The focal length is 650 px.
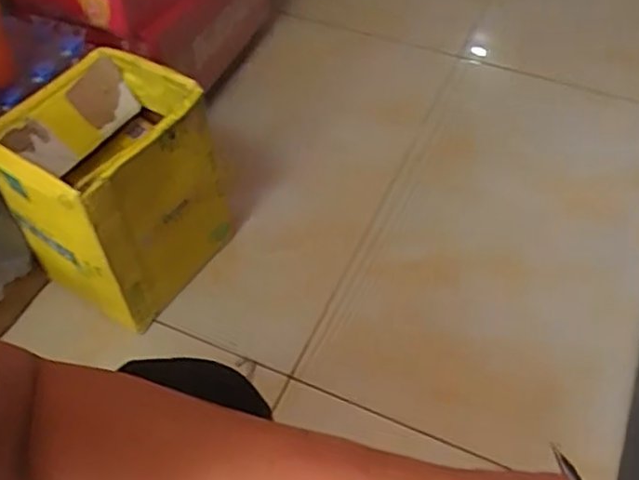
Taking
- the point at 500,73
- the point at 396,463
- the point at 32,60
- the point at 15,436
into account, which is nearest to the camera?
the point at 396,463

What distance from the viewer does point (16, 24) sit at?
3.056 ft

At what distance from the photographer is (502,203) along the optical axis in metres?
1.19

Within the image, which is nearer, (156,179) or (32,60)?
(156,179)

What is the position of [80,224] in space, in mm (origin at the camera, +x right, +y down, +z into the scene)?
(-283, -18, 772)

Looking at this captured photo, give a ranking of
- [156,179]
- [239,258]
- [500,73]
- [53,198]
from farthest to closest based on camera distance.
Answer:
[500,73]
[239,258]
[156,179]
[53,198]

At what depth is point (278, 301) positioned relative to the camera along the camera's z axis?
3.355 feet

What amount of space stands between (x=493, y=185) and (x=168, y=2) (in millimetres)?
687

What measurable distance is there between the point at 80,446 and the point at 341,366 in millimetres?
620

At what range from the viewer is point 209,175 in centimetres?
93.7

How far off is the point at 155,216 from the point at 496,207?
644 millimetres

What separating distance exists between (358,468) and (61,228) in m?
0.62

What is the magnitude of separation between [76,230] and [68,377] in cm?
45.5

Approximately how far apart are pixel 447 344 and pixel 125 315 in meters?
0.46

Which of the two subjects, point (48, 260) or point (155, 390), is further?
point (48, 260)

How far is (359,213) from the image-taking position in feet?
3.73

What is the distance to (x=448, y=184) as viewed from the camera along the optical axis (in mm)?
1214

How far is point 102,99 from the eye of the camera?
0.92m

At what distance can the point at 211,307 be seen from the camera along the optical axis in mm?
1033

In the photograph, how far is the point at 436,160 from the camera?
4.061 ft

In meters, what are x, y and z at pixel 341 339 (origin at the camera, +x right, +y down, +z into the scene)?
(0.033, 0.146, 0.959)

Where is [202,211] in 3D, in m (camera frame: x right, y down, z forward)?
(-0.172, -0.042, 0.953)

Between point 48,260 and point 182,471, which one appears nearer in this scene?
point 182,471
